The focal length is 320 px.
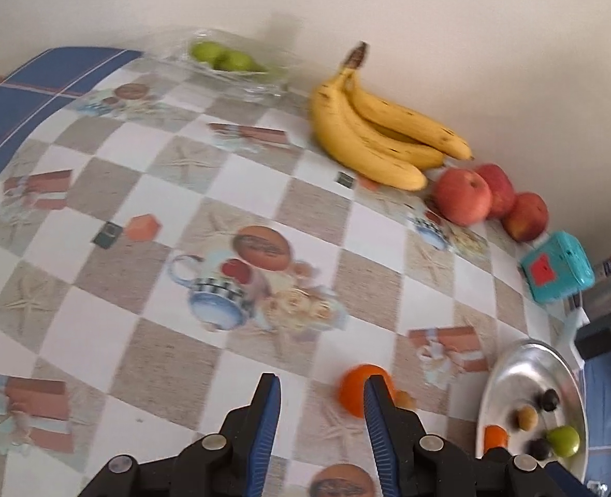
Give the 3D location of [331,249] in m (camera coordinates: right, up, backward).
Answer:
(0.023, -0.001, -0.283)

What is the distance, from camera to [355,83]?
0.343 meters

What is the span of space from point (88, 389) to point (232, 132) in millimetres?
284

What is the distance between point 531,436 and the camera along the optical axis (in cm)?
23.9

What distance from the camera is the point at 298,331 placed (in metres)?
0.233

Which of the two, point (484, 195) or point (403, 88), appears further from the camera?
point (403, 88)

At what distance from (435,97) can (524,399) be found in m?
0.405

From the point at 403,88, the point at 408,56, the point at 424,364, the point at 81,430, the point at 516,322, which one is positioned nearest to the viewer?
the point at 81,430

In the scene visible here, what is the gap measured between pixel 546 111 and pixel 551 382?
379 mm

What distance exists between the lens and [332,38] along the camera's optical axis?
366mm

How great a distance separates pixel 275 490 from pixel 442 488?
6.36 inches

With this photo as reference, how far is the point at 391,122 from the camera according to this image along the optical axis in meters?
0.357

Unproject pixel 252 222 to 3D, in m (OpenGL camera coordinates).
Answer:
(-0.045, 0.023, -0.274)

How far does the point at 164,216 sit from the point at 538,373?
16.84 inches

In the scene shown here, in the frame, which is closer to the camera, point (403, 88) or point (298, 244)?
point (298, 244)

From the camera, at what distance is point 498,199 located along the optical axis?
0.373 m

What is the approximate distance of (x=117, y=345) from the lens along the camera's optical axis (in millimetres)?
185

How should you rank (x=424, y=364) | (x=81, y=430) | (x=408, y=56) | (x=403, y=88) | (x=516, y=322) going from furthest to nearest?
(x=403, y=88)
(x=408, y=56)
(x=516, y=322)
(x=424, y=364)
(x=81, y=430)

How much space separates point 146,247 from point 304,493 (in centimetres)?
21.7

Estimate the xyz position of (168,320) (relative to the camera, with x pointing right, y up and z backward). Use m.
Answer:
(-0.098, -0.048, -0.208)

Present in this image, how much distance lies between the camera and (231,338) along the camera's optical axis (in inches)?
8.46

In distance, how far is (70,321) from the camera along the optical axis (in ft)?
0.595

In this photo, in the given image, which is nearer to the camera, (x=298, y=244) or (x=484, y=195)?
(x=298, y=244)
